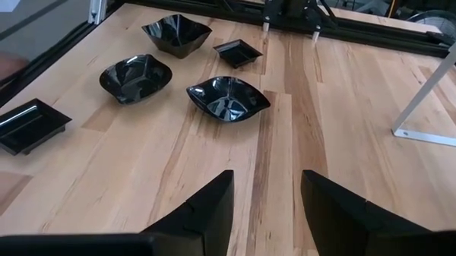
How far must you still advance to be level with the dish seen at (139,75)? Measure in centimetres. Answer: 26.8 centimetres forward.
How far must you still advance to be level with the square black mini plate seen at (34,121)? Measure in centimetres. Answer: 17.0 centimetres forward.
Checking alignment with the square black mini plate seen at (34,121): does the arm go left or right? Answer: Left!
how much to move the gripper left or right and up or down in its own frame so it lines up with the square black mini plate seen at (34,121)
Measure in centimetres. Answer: You'd move 25.4 centimetres left and 2.6 centimetres down.
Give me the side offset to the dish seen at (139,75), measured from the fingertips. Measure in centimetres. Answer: Should be 16.8 centimetres left.
